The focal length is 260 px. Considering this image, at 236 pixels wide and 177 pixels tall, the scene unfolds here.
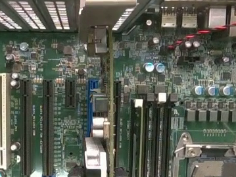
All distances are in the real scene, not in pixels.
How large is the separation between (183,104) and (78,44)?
11.3cm

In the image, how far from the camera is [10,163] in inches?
8.97

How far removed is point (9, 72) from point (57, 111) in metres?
0.056

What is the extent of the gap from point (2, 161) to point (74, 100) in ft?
0.275

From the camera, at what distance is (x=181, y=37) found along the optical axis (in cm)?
25.0

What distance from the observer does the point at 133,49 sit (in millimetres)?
243

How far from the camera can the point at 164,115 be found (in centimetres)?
24.7

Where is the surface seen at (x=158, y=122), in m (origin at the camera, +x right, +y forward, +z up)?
(0.037, 0.245, -0.032)

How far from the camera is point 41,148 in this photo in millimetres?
234

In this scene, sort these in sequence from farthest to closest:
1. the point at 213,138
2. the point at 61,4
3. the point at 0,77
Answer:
1. the point at 213,138
2. the point at 0,77
3. the point at 61,4

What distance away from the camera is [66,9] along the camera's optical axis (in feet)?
0.519

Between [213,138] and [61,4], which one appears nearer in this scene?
[61,4]

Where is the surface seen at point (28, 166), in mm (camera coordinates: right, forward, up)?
(-82, 229, -72)

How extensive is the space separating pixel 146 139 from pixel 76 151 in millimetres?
66

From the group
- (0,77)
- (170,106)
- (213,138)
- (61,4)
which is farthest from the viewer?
(213,138)

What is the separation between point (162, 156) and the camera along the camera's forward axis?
0.249 m

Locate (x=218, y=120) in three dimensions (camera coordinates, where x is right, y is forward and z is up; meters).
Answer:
(0.092, 0.253, -0.030)

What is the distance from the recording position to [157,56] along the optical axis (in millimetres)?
247

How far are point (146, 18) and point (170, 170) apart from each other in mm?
143

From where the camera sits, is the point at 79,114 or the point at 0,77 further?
the point at 79,114

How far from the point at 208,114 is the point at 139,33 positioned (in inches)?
3.88

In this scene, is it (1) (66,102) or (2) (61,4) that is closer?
(2) (61,4)

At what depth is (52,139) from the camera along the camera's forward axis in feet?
0.763
